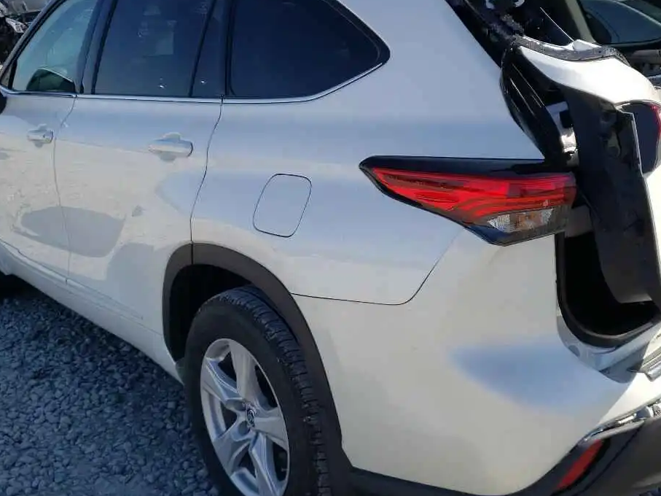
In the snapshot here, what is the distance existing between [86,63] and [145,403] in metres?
1.48

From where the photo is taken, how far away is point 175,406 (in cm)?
393

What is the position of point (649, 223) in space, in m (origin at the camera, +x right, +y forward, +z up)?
(0.75, 2.10, 0.06)

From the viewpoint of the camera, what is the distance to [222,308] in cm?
278

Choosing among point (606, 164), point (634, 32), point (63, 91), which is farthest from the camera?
point (63, 91)

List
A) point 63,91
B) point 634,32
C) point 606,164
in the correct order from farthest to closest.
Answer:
1. point 63,91
2. point 634,32
3. point 606,164

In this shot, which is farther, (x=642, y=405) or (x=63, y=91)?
(x=63, y=91)

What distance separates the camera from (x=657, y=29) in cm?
313

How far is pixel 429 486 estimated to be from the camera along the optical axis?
2341 mm

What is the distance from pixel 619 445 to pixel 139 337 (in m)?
1.96

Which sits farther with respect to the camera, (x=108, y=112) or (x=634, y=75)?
(x=108, y=112)

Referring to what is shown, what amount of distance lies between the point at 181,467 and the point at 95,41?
178 cm

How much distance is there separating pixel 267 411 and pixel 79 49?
1942 mm

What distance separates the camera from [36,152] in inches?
157

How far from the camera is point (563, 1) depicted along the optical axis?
2860 mm

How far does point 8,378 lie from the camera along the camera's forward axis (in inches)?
170

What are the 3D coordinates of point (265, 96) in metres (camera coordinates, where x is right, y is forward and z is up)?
(-0.20, 2.81, 0.47)

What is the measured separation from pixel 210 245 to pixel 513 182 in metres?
1.08

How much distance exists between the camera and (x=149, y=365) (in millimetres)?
4367

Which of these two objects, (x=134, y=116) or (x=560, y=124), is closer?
(x=560, y=124)

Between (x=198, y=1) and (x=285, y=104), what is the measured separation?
2.55 ft

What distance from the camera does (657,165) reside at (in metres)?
2.13

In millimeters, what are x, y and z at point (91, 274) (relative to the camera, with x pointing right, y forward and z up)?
(-980, 3721, -108)
